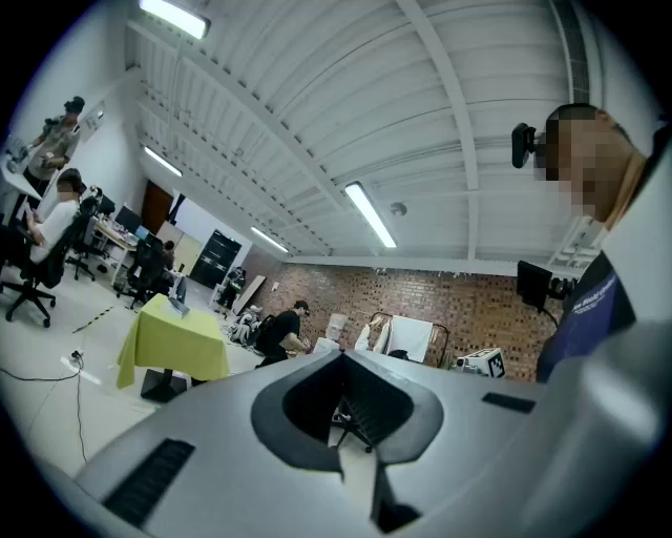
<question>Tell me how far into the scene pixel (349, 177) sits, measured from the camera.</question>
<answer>194.8 cm</answer>
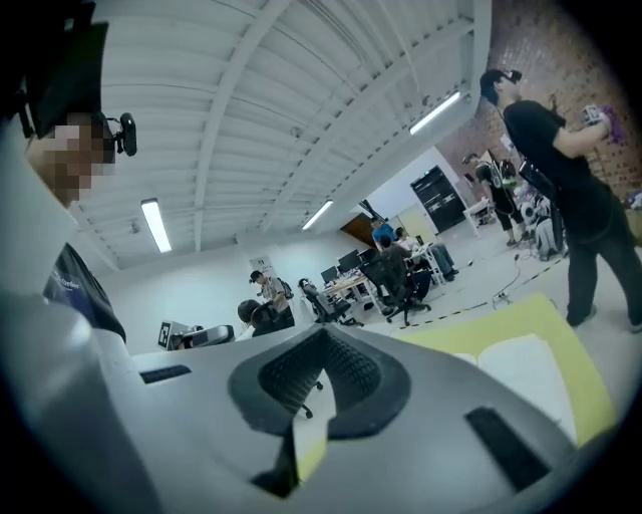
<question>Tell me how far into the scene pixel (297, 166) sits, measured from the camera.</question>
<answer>238.1 cm</answer>
